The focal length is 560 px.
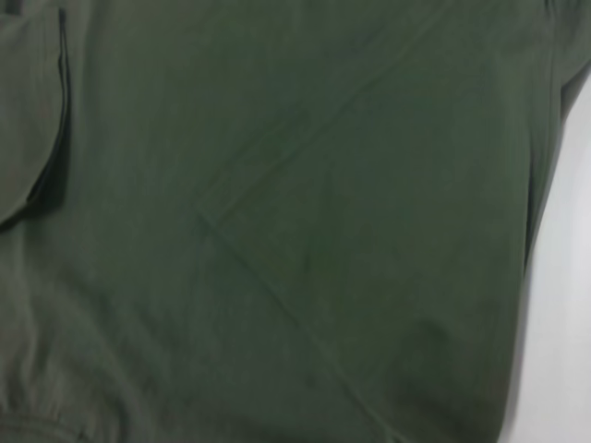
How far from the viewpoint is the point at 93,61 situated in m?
0.40

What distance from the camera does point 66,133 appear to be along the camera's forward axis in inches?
15.13

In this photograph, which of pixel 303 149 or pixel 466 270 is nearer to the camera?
pixel 466 270

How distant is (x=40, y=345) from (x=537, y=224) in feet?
0.91

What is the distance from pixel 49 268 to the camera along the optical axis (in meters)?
0.35

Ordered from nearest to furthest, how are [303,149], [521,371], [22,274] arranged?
1. [521,371]
2. [303,149]
3. [22,274]

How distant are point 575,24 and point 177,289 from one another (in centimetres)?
23.7

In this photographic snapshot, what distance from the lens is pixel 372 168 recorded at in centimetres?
28.0

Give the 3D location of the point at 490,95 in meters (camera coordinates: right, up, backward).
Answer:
(0.090, 0.060, -0.267)

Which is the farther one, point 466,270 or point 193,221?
point 193,221

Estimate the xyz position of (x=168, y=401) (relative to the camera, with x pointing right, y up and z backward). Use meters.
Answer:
(-0.068, -0.092, -0.289)

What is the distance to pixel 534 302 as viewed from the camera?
233 millimetres

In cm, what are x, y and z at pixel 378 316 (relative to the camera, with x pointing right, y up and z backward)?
(3.5, -4.3, -25.6)

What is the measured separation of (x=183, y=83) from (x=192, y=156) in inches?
2.18

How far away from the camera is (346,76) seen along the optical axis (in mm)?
306

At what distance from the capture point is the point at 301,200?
0.953 ft

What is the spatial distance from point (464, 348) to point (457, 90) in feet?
0.41

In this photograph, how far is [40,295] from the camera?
342mm

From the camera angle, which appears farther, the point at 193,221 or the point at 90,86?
the point at 90,86

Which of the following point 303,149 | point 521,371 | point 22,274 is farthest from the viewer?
point 22,274

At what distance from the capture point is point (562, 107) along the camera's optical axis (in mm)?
253

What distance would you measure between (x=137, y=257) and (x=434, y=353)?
17.5cm

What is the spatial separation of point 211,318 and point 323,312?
0.207 ft
